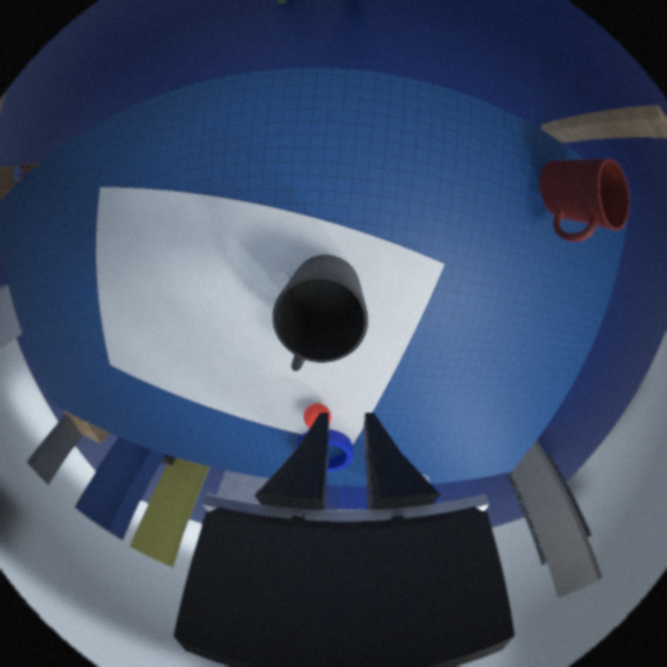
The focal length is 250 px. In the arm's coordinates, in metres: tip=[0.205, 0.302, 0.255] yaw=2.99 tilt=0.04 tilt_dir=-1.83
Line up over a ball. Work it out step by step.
Ball: pixel (313, 412)
Where the gripper would land: (343, 299)
Gap right in the picture ~ -0.039 m
Gap up in the picture ~ -0.147 m
Picture right, in the arm's axes = (cos(yaw), sin(yaw)) = (cos(2.99), sin(2.99)) = (-0.989, 0.151)
Picture up, in the arm's axes = (-sin(yaw), cos(yaw)) = (-0.151, -0.989)
Move = gap right * picture right + gap up * picture up = -0.039 * (-0.989, 0.151) + (-0.147) * (-0.151, -0.989) = (0.061, 0.139) m
Target = tip + move = (0.205, 0.302) + (0.061, 0.139) = (0.266, 0.441) m
Distance to move = sqrt(0.061**2 + 0.139**2) = 0.152 m
Lined up before moving (within 0.02 m)? 0.152 >= 0.02, so no
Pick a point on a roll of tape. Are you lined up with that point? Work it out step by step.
Roll of tape: pixel (342, 442)
Where the gripper would land: (343, 299)
Gap right in the picture ~ -0.001 m
Gap up in the picture ~ -0.222 m
Picture right, in the arm's axes = (cos(yaw), sin(yaw)) = (cos(2.99), sin(2.99)) = (-0.989, 0.151)
Picture up, in the arm's axes = (-sin(yaw), cos(yaw)) = (-0.151, -0.989)
Move = gap right * picture right + gap up * picture up = -0.001 * (-0.989, 0.151) + (-0.222) * (-0.151, -0.989) = (0.035, 0.219) m
Target = tip + move = (0.205, 0.302) + (0.035, 0.219) = (0.240, 0.521) m
Distance to move = sqrt(0.035**2 + 0.219**2) = 0.222 m
Lined up (within 0.02 m)? 0.222 >= 0.02, so no
